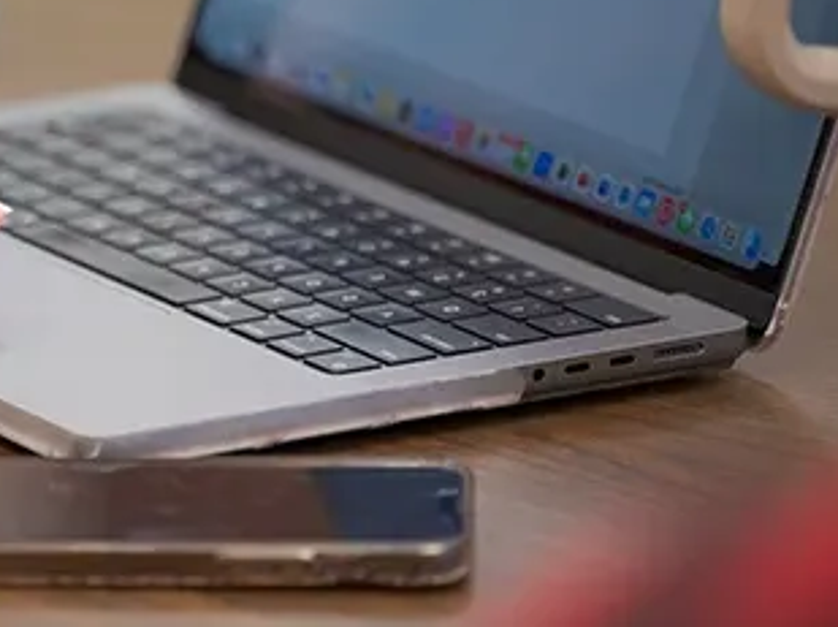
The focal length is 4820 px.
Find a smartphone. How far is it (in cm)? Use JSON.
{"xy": [164, 522], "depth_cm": 114.4}
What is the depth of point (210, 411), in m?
1.207
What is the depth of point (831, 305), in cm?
133.6
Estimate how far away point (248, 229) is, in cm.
134.6
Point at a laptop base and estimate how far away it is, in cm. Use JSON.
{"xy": [174, 356], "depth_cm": 124.6}
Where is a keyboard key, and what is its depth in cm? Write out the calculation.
Position in the image: (112, 264)
Opposite edges: (6, 226), (212, 297)
Apparent span = sqrt((212 - 6)^2 + (297 - 226)^2) = 218 px
True span ≈ 6.0 cm
Depth = focal length * true span / apparent span = 4820 * 6.0 / 218 = 132.7 cm
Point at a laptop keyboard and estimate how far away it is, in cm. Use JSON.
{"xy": [261, 242], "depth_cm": 133.4}
